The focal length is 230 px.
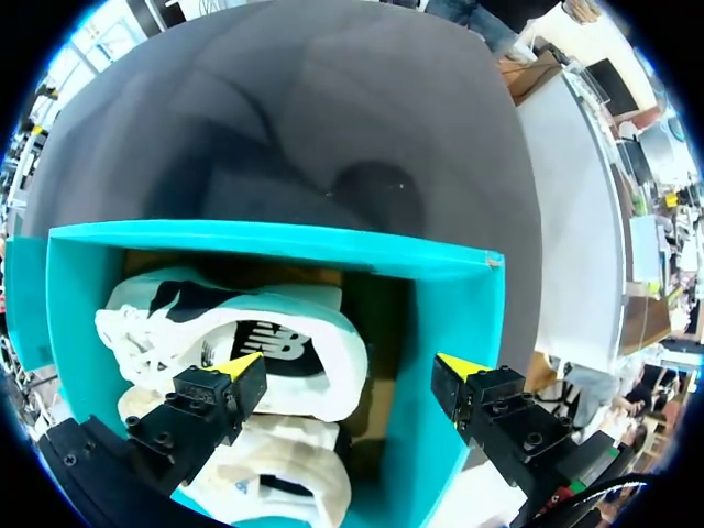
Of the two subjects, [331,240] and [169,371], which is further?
[169,371]

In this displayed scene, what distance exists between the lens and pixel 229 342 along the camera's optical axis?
0.135m

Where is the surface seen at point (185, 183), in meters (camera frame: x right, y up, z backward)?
(-0.201, 0.105, -0.217)

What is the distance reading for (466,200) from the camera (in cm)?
25.5

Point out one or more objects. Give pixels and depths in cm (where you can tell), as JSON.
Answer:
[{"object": "shoe", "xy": [246, 334], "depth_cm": 17.3}, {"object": "box wall", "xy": [274, 250]}]

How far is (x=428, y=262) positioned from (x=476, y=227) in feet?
0.623

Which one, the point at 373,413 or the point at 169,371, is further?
the point at 373,413

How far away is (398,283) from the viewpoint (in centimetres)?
23.3

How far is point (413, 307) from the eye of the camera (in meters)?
0.215

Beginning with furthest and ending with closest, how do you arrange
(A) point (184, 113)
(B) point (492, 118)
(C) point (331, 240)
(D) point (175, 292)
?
1. (B) point (492, 118)
2. (A) point (184, 113)
3. (D) point (175, 292)
4. (C) point (331, 240)

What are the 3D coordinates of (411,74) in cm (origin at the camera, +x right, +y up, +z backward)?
(9.5, 30.2, -25.6)

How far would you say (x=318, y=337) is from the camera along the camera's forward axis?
0.426 feet

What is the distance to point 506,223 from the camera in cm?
26.2

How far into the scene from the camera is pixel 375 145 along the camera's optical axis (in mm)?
244

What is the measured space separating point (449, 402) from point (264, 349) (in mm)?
146

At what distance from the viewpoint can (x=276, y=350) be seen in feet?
0.571

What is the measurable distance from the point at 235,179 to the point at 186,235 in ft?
0.553

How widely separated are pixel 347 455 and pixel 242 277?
233mm
